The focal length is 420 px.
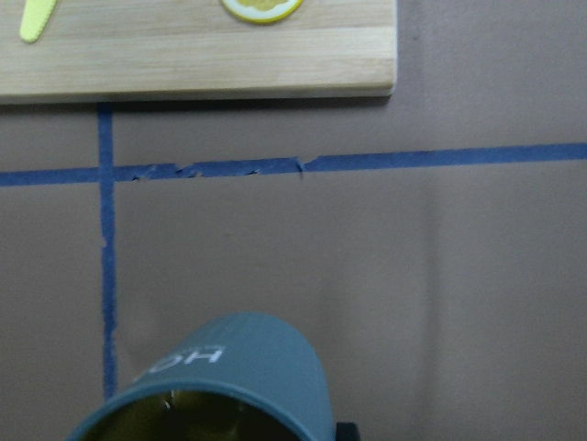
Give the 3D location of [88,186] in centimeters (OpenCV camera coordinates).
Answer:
(-13.6, -2.2, 27.9)

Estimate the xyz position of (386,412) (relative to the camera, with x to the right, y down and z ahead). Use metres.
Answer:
(0.055, 0.117, 0.256)

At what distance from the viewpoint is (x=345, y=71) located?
248 mm

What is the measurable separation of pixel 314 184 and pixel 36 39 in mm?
199

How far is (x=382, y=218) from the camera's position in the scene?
25.9 centimetres

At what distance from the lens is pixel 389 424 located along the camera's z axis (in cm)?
25.5

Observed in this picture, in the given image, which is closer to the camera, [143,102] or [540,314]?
[540,314]

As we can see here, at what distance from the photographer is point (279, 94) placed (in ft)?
0.85

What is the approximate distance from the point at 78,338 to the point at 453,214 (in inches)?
9.89

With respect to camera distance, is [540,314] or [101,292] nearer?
[540,314]

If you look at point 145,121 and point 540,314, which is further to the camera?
point 145,121

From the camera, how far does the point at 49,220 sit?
0.28 m

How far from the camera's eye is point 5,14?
27.1cm

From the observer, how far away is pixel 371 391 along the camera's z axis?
0.843ft

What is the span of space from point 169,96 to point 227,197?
2.82 inches

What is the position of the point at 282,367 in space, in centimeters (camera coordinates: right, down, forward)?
(-0.4, 4.9, 14.1)

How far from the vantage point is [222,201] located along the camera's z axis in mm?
270

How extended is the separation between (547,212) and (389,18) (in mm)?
147

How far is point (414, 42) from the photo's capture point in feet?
0.85

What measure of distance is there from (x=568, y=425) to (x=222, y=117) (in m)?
0.28

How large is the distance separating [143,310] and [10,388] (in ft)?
0.35
